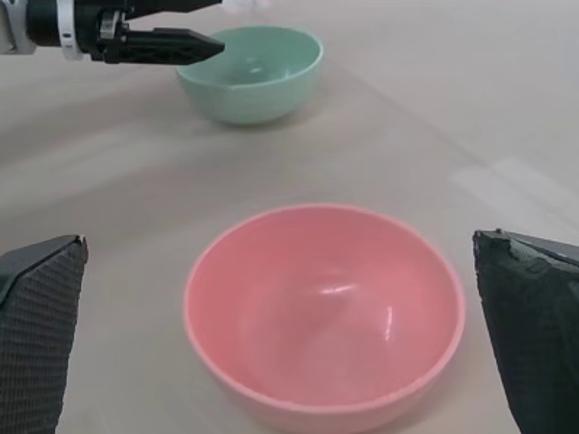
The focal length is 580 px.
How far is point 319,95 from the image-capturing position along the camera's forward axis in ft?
1.69

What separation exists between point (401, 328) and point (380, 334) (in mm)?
11

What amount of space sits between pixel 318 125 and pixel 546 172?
0.566 feet

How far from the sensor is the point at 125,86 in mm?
541

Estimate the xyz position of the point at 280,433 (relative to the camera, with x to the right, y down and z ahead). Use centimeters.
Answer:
(-0.5, 10.3, 27.6)

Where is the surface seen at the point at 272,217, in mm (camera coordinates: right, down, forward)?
(-10, 0, 317)

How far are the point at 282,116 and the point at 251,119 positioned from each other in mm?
28

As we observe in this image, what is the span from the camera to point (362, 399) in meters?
0.28

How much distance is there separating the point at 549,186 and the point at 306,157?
16.9 cm

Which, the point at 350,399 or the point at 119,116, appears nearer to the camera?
the point at 350,399

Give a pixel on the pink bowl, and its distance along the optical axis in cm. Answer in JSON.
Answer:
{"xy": [324, 314], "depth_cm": 32.3}

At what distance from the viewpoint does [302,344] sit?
0.31 meters

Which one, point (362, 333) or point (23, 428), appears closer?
point (23, 428)

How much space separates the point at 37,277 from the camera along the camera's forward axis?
77mm

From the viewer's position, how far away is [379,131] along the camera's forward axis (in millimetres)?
467

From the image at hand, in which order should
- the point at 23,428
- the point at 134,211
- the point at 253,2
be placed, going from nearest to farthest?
the point at 23,428 → the point at 134,211 → the point at 253,2

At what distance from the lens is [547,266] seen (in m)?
0.08

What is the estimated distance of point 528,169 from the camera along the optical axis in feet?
1.38
